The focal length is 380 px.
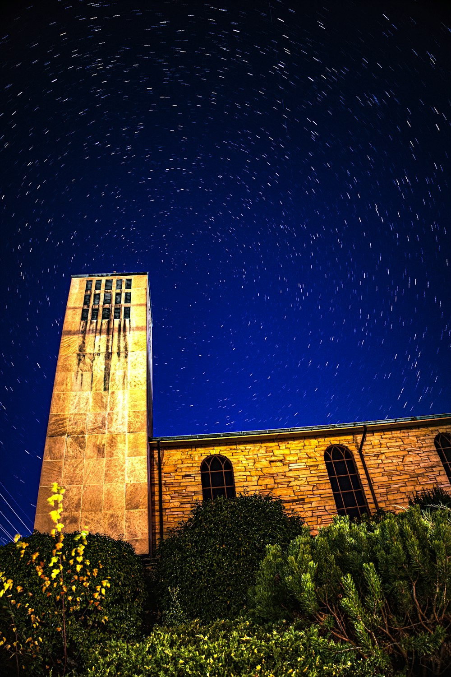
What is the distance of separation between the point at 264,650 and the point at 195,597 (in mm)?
5051

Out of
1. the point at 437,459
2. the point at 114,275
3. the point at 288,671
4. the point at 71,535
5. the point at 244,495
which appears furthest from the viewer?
the point at 114,275

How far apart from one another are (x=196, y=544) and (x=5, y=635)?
4.65m

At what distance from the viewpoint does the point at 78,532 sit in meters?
10.1

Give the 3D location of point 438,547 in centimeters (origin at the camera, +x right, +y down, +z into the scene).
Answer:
(292, 286, 522)

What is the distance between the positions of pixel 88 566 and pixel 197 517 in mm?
3281

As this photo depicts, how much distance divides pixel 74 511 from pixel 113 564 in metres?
4.81

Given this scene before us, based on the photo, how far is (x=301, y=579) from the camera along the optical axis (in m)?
5.27

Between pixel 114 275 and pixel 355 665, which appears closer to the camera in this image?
pixel 355 665

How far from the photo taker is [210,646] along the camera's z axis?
479 cm

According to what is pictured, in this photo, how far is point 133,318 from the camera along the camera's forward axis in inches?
696

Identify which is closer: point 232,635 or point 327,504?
point 232,635

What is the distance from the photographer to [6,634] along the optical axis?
21.8 ft

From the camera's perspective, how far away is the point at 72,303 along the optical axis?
17891mm

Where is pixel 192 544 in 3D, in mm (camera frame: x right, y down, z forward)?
(-868, 5480, 10133)

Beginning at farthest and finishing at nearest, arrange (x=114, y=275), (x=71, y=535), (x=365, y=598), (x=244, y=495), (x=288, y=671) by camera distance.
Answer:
(x=114, y=275) > (x=244, y=495) > (x=71, y=535) > (x=365, y=598) > (x=288, y=671)

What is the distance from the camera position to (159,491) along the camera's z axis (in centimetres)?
1423

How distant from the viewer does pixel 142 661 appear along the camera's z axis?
4797 millimetres

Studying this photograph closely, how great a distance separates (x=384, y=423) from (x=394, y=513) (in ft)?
11.4

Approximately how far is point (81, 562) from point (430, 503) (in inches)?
459

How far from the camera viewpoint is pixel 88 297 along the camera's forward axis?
1812 centimetres

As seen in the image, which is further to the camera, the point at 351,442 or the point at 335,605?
the point at 351,442

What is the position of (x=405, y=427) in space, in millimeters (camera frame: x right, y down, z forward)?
(7770, 3841, 16453)
